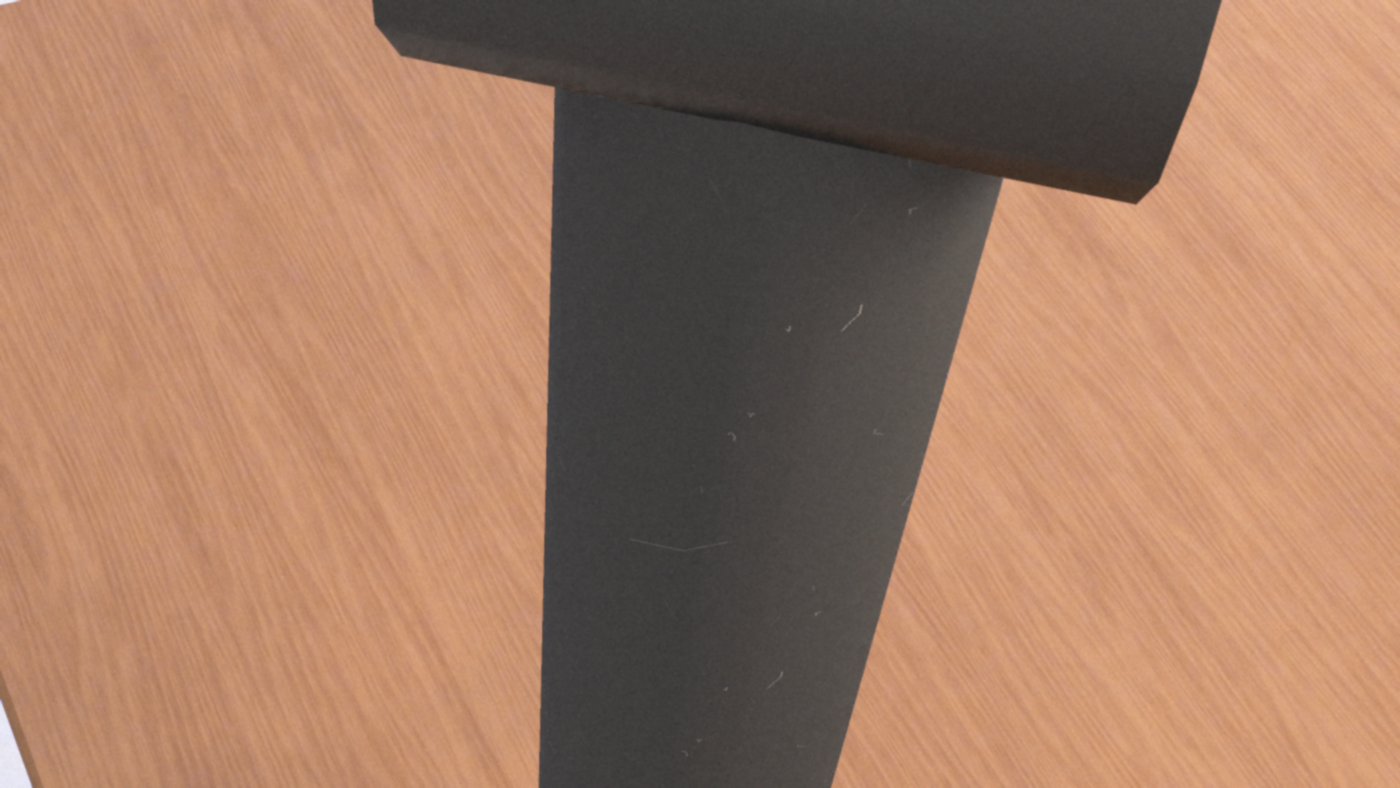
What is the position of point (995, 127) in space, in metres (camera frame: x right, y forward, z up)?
(0.041, 0.338, 0.037)

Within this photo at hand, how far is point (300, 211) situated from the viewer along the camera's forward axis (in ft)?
4.01

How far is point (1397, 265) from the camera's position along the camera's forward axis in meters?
1.27

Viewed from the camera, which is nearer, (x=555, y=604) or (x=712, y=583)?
(x=712, y=583)

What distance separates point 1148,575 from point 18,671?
49.9 cm

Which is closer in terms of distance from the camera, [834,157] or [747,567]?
[834,157]

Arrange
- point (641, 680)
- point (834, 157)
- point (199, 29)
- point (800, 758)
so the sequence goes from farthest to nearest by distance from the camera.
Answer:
point (199, 29) > point (800, 758) > point (641, 680) > point (834, 157)

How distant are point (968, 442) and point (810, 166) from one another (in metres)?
0.80

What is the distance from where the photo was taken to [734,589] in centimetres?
49.2

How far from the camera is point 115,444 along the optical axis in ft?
3.65

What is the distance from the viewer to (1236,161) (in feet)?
4.32

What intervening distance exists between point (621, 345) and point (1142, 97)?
133 millimetres

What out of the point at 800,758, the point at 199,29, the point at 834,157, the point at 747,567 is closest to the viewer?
the point at 834,157

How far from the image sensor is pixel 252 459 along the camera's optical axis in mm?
1114

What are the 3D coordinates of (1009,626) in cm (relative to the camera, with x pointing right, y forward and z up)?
(13.8, 109.3, -10.3)

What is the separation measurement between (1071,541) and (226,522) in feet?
1.25

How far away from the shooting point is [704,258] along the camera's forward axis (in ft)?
1.30

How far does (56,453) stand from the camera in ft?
3.62

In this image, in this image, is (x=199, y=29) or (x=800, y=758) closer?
(x=800, y=758)

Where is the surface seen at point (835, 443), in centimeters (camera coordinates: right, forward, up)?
(2.5, 44.8, -0.9)

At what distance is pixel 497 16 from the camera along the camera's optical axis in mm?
339

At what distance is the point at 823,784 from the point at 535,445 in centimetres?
53.4

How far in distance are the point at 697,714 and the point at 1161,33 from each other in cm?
26.2
